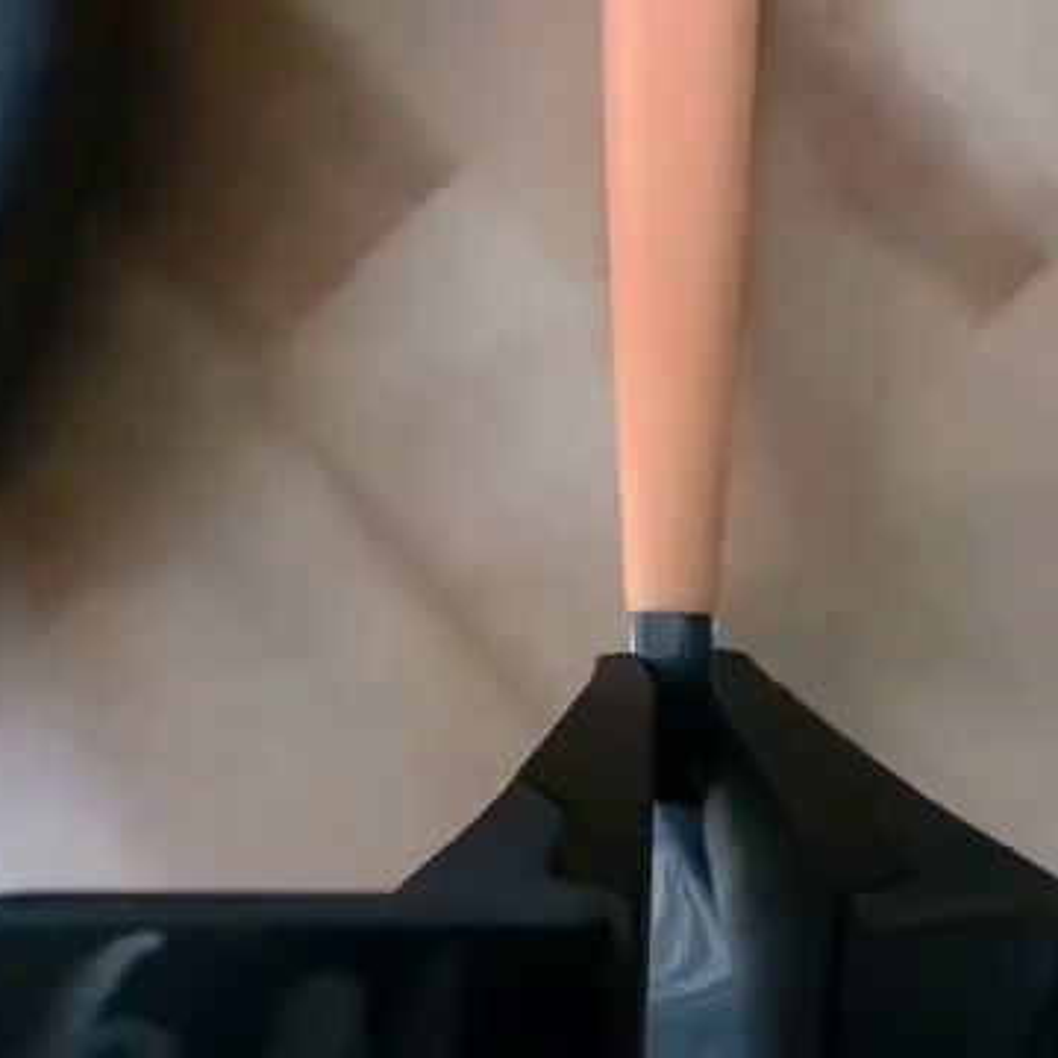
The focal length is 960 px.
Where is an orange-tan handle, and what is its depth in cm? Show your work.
Pixel: (677, 324)
Edge pixels: (609, 307), (742, 307)
Span in the image = 742 - 609 = 133 px
Actual span ≈ 1.4 cm
Depth = focal length * actual span / span in the image = 960 * 1.4 / 133 = 10.1 cm
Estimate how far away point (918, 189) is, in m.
0.106
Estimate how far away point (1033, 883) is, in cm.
6.0
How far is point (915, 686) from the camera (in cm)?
10.5
